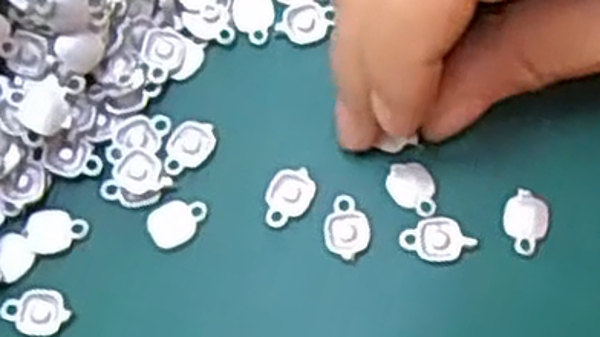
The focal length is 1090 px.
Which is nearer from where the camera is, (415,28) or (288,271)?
(415,28)

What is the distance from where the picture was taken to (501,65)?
0.23 m

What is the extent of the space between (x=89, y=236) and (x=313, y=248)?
0.160 ft

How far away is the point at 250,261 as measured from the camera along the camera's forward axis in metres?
0.24

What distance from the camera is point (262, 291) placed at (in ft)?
0.77

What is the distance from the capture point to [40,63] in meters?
0.24

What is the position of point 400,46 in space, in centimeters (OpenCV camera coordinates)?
(1.9, -2.3, 20.7)

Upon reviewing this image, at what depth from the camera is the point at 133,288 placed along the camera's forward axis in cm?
23.8

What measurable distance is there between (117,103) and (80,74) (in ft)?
0.04

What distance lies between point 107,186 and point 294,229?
1.67 inches

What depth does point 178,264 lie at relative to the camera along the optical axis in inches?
9.41

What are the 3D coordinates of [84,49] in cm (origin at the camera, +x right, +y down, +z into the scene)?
(-4.7, -2.6, 24.2)

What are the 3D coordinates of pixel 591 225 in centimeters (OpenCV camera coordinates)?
(6.4, 1.3, 23.7)

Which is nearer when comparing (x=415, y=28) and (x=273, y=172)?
(x=415, y=28)

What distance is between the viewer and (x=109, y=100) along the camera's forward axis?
0.810ft

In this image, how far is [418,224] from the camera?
0.24 metres

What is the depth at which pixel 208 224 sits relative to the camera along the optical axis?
0.24m

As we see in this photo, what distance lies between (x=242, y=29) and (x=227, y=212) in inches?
1.74

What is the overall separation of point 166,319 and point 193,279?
1.0 cm
